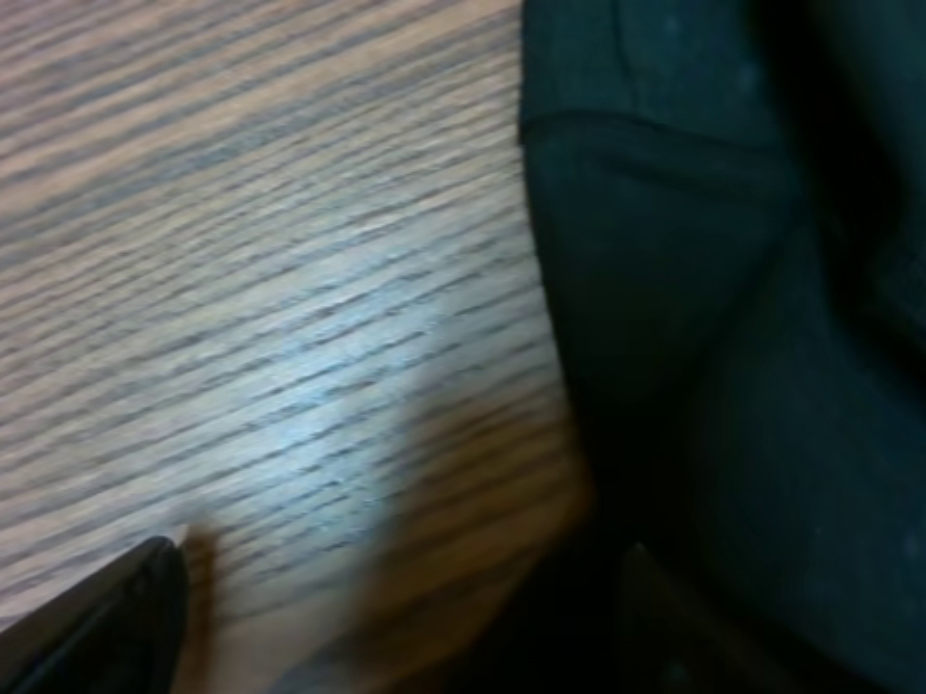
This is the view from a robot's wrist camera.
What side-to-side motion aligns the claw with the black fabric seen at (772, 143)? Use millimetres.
right by 59
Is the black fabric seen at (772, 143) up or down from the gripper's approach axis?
up
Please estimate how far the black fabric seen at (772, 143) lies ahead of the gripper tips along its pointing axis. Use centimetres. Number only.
3.1
